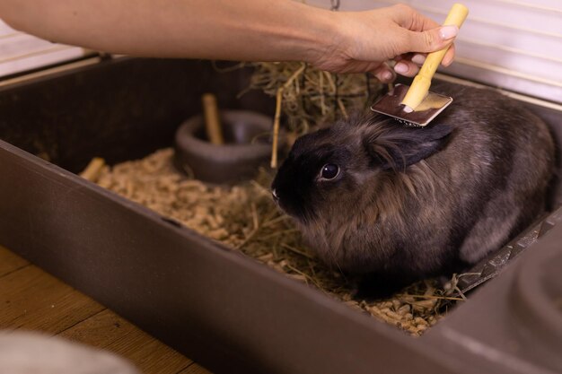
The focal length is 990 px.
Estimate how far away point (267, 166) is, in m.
1.46
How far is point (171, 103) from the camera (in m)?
1.58
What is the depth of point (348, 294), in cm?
123.6
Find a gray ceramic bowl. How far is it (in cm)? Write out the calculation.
Pixel: (227, 154)
Edges: (175, 157), (268, 138)
Apparent size = sqrt((268 - 175)**2 + (157 - 138)**2) = 95 px
Physical size ~ 14.3 cm
Distance from the camera = focal length * physical size / apparent size = 990 * 14.3 / 95 = 149.0 cm
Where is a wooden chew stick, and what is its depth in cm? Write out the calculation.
Pixel: (212, 119)
Edges: (206, 93), (217, 144)
Apparent size = sqrt((217 - 206)**2 + (144 - 93)**2) = 52 px
Physical size ~ 8.2 cm
Distance from the camera = focal length * physical size / apparent size = 990 * 8.2 / 52 = 156.1 cm
